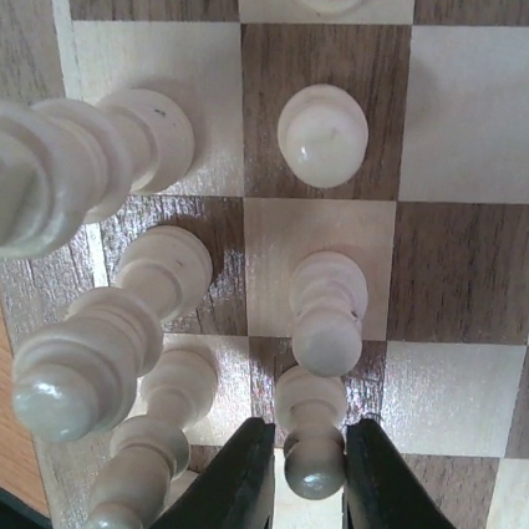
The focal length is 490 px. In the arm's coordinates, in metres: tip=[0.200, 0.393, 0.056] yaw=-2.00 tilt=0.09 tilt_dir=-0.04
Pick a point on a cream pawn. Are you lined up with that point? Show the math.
Cream pawn: at (310, 453)
Going straight down, the gripper lands at: (314, 445)
Error right in the picture ≈ -0.001 m
Error up in the picture ≈ 0.004 m
Picture right, in the arm's axes = (cos(yaw), sin(yaw)) = (cos(-2.00), sin(-2.00)) = (-0.416, -0.909)
Picture up, in the arm's axes = (-sin(yaw), cos(yaw)) = (0.909, -0.416)
Move = error right × picture right + error up × picture up = -0.001 × (-0.416, -0.909) + 0.004 × (0.909, -0.416) = (0.004, -0.001) m
Target = tip + move = (0.200, 0.393) + (0.004, -0.001) = (0.204, 0.392) m
Length of the move = √(0.004² + (-0.001)²) = 0.004 m
Lined up (within 0.02 m)? 0.004 < 0.02, so yes
